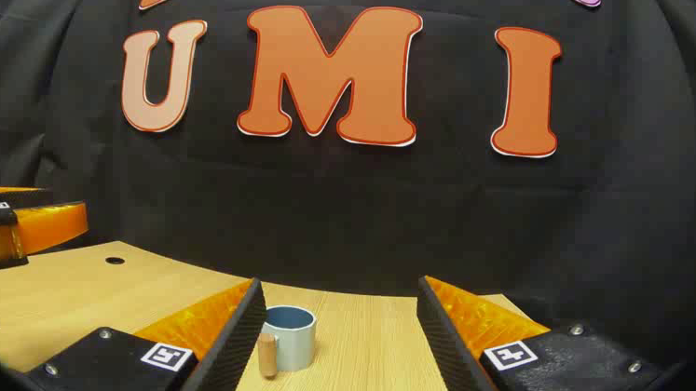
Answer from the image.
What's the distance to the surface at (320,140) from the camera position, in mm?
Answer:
601 mm.
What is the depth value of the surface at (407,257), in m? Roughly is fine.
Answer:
0.64 m.
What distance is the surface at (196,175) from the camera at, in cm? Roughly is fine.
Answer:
65 cm.
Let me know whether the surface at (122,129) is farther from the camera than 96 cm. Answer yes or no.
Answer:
No.
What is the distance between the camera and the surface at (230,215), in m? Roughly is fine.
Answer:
0.67 m.
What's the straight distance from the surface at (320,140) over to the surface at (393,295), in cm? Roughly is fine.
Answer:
44 cm.
